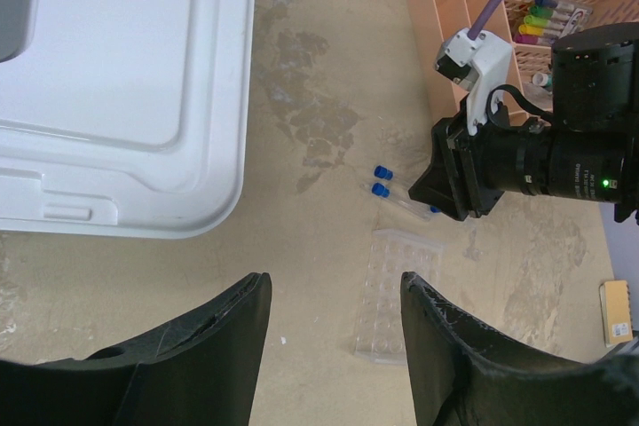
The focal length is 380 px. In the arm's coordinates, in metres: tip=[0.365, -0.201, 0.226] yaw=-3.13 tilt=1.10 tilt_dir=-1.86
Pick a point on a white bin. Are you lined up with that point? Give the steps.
White bin: at (105, 107)
Going straight down, the gripper lands at: (217, 284)
Gap right in the image ~ -0.085 m
Gap up in the image ~ 0.073 m
Image right, in the arm's axes = (cos(yaw), sin(yaw)) = (cos(-3.13), sin(-3.13)) = (-1.000, -0.012)
Image up, in the arm's axes = (-sin(yaw), cos(yaw)) = (0.012, -1.000)
Move = gap right * image right + gap up * image up = -0.085 * (-1.000, -0.012) + 0.073 * (0.012, -1.000) = (0.086, -0.072) m
Goal = tip + move = (0.365, -0.201) + (0.086, -0.072) = (0.451, -0.273) m
Length of the move = sqrt(0.086**2 + (-0.072)**2) = 0.112 m
Lined up (within 0.02 m)? 0.112 >= 0.02, so no
